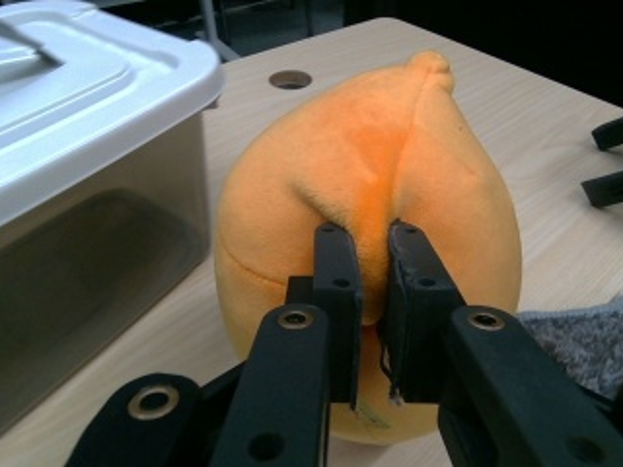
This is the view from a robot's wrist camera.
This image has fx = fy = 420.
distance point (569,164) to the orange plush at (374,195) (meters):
0.359
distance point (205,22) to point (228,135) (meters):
1.853
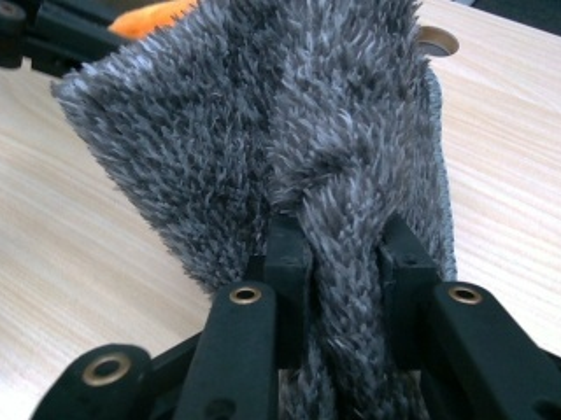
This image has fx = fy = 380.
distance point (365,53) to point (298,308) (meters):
0.056
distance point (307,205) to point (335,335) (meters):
0.028
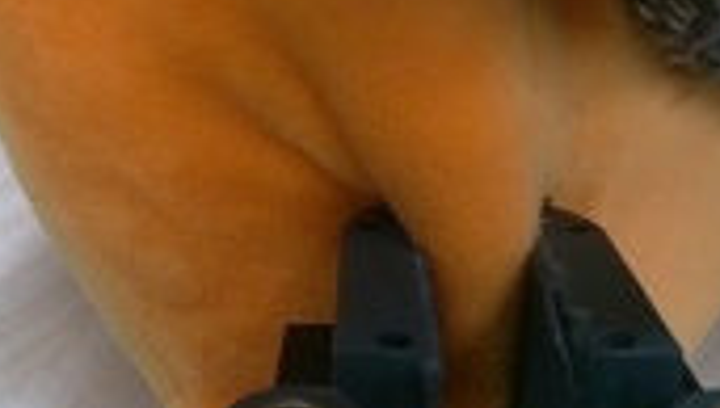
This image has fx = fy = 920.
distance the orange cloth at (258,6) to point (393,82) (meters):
0.018
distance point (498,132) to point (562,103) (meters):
0.009
